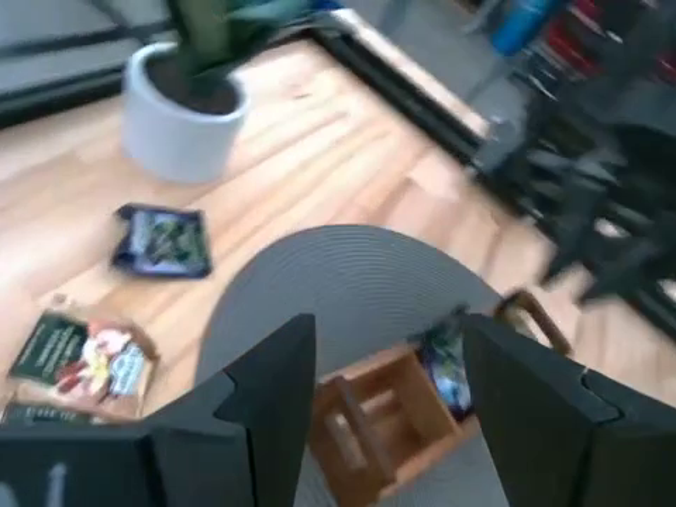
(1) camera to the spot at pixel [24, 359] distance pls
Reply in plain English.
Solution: The depth of the spot at pixel [24, 359] is 26.3 cm.
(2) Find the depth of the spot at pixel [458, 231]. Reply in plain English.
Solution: The scene depth at the spot at pixel [458, 231] is 55.5 cm.
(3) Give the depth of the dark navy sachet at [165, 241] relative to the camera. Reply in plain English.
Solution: From where the picture was taken, the dark navy sachet at [165, 241] is about 35.6 cm away.
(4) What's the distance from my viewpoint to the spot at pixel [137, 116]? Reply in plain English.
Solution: In camera coordinates, the spot at pixel [137, 116] has a depth of 35.9 cm.
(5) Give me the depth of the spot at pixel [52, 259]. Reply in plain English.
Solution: The distance between the lens and the spot at pixel [52, 259] is 31.1 cm.
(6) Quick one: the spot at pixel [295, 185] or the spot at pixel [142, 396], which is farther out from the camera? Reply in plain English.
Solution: Looking at the spot at pixel [142, 396] and the spot at pixel [295, 185], the one further back is the spot at pixel [295, 185].
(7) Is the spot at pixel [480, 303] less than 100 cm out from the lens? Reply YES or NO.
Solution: YES.
